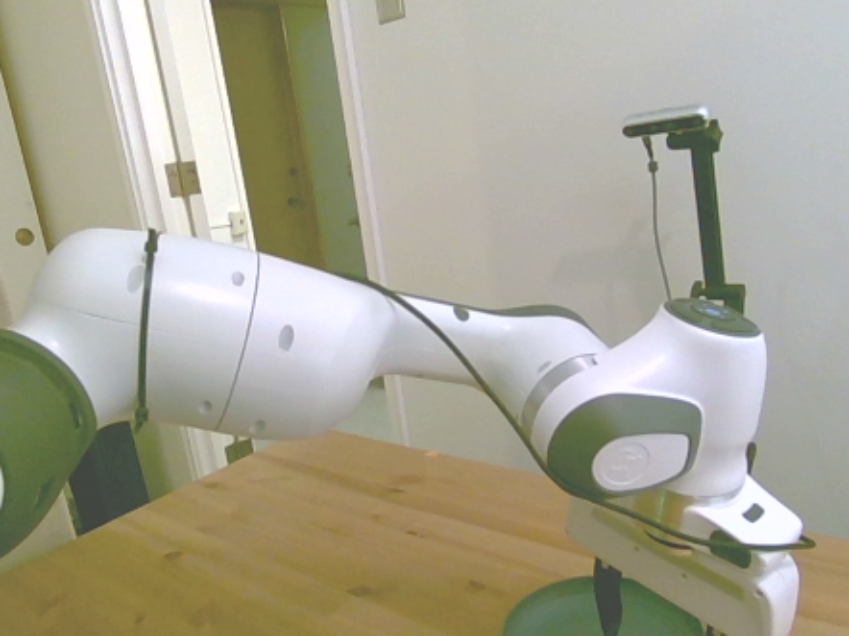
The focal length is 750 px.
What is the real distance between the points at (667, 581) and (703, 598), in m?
0.032
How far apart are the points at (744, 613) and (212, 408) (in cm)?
42.5
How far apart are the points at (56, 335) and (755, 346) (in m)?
0.427
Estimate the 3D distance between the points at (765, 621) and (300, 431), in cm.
37.7
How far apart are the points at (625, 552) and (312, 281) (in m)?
0.382
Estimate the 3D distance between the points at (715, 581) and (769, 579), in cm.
5.0
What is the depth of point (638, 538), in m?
0.624
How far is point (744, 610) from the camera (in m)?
0.563
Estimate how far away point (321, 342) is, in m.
0.404
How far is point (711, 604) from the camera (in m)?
0.584
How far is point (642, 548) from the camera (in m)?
0.621
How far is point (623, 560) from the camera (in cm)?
64.0
